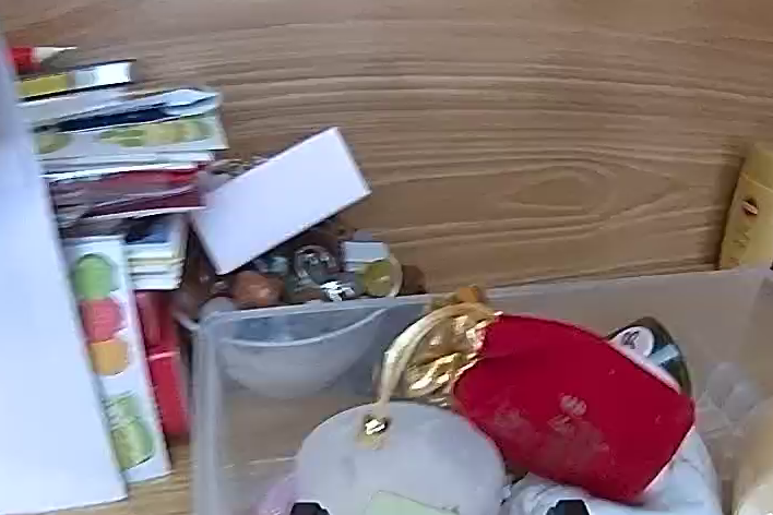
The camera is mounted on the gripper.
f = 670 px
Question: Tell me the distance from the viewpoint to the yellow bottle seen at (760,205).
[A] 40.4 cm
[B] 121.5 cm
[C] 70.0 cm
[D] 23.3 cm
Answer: A

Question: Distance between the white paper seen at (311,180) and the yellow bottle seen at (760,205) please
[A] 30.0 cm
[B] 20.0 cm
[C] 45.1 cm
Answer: A

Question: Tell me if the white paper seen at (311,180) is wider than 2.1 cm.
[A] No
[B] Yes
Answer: B

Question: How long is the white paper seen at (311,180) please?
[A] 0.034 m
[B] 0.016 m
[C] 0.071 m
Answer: C

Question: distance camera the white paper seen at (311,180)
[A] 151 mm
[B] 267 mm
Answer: B

